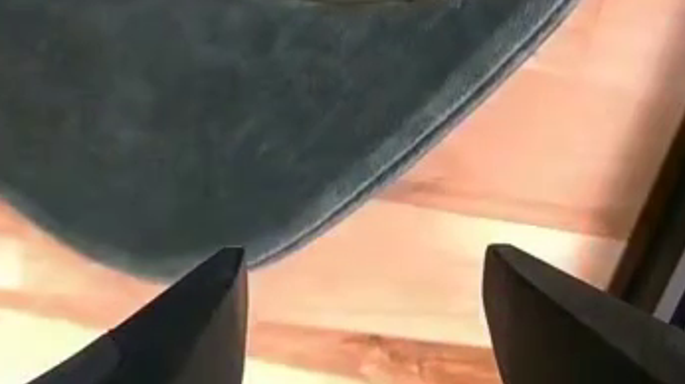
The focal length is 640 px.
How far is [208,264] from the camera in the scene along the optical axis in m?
0.097

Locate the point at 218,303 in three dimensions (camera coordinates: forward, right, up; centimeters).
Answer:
(8.3, -1.6, -1.4)

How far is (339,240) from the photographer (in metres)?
0.184

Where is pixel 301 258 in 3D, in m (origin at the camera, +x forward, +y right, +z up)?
(0.185, -0.012, -0.019)

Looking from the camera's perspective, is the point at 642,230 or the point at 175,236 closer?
the point at 175,236

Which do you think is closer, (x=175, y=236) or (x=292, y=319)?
(x=175, y=236)

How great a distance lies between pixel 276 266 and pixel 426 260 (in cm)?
4.4

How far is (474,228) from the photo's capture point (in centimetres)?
18.8

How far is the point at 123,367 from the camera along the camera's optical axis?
6.6cm

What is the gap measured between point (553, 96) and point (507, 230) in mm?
41

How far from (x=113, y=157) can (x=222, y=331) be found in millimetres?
83

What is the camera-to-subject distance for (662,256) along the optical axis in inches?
7.64

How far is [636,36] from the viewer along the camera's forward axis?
170mm

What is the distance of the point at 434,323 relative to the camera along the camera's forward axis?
202 millimetres

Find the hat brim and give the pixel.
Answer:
(183, 76)

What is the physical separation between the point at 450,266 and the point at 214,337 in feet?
0.401

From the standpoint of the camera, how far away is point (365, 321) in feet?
0.649

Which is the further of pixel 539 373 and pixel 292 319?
pixel 292 319
